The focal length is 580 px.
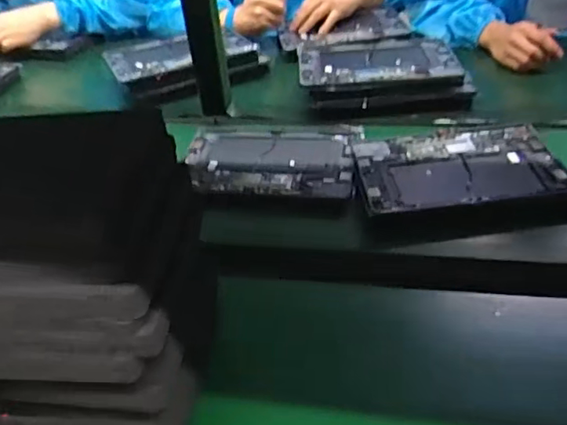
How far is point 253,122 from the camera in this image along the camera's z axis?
36.40 inches

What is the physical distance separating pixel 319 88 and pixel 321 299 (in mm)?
325

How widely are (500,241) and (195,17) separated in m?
0.53

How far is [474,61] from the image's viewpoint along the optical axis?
1.10 meters

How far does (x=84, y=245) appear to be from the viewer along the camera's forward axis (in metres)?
0.51

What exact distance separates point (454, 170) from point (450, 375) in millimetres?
260

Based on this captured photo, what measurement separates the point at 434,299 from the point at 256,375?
0.29 metres

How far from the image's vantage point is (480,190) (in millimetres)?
706

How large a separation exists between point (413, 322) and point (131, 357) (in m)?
0.41

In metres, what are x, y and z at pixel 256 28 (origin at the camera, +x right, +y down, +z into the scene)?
(-0.054, -0.363, 1.141)

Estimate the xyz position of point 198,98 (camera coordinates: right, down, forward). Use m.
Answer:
(-0.141, -0.188, 0.949)

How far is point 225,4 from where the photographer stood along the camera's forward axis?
1214 mm

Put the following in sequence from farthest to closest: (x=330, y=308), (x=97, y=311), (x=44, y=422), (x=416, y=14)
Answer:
(x=416, y=14)
(x=330, y=308)
(x=44, y=422)
(x=97, y=311)

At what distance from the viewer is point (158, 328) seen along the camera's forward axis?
37.1 cm

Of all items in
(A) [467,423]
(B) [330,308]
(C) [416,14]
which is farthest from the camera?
(C) [416,14]

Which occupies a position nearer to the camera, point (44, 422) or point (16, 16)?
point (44, 422)

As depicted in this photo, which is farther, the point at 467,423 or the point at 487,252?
the point at 487,252

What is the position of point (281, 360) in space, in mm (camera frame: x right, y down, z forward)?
(-2, 207, 809)

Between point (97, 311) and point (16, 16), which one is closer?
point (97, 311)

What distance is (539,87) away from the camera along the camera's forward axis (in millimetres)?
1000

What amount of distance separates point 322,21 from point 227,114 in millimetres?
351

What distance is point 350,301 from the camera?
2.551 feet

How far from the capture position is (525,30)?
98.1 centimetres
